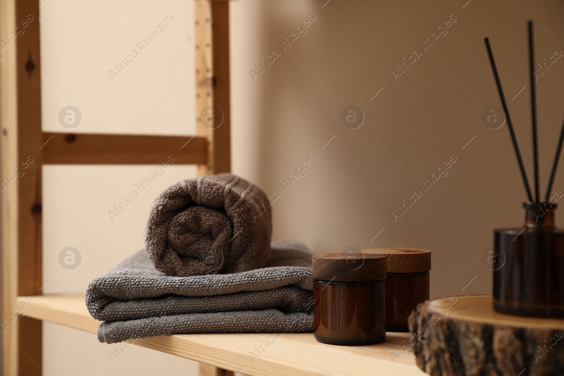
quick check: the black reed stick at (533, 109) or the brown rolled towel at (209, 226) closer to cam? The black reed stick is closer to the camera.
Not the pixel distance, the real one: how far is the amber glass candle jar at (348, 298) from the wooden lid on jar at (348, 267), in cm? I'd say 3.1 centimeters.
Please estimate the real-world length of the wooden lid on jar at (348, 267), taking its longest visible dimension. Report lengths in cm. I'd guess 7.5 centimeters.
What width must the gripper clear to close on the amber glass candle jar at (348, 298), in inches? The amber glass candle jar at (348, 298): about 2.8 inches.
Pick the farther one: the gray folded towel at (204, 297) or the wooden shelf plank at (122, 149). The wooden shelf plank is further.
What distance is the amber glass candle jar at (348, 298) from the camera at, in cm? It's about 77.4 centimeters away.
